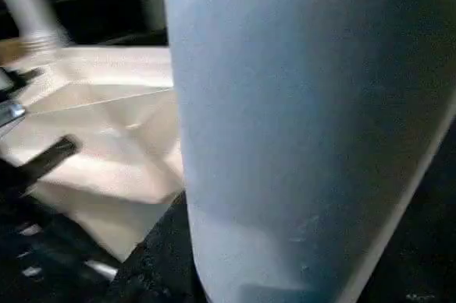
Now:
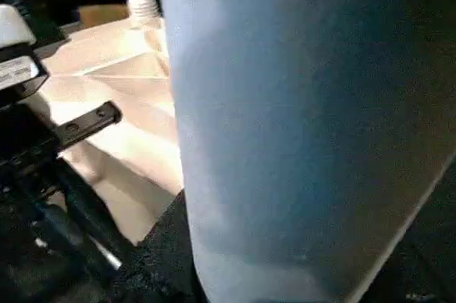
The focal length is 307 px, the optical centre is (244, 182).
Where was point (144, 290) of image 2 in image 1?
on the gripper
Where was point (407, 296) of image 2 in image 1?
on the gripper
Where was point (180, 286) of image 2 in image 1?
on the gripper
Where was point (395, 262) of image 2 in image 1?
on the gripper
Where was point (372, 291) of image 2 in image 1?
on the gripper
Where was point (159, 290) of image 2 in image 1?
on the gripper
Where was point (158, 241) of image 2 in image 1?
on the gripper
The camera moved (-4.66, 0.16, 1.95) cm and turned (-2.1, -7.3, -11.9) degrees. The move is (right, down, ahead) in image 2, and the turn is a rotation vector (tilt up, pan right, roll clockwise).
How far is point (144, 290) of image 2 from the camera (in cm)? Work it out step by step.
In image 1: it moves with the camera, so can't triangulate
Depth ≈ 6.2 cm
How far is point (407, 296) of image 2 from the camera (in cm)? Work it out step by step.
In image 1: it moves with the camera, so can't triangulate
Depth ≈ 6.5 cm
